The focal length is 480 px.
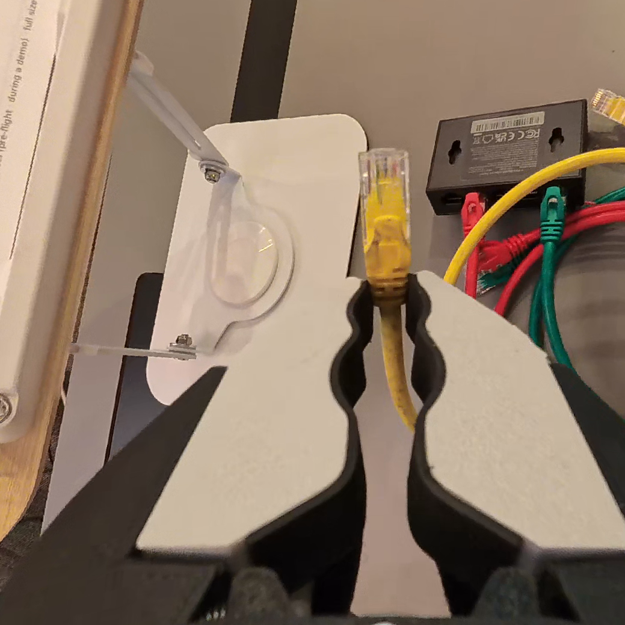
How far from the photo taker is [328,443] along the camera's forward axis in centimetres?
7.7

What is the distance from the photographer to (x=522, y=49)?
28.6cm

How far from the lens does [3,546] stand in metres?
1.712

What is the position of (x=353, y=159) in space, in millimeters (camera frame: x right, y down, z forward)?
(31, -105, 337)

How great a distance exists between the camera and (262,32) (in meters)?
0.407

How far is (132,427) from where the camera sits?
1.367 feet

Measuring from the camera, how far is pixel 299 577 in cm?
7.3

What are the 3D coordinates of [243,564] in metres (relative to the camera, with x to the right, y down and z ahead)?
(-0.008, 0.032, 0.063)

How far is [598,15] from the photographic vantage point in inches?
10.38

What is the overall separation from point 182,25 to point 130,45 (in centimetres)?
26.8

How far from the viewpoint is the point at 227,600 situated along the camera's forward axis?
63 mm

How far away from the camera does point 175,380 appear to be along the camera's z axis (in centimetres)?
39.4

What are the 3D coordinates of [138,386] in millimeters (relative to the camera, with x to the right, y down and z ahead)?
(-136, 61, 420)
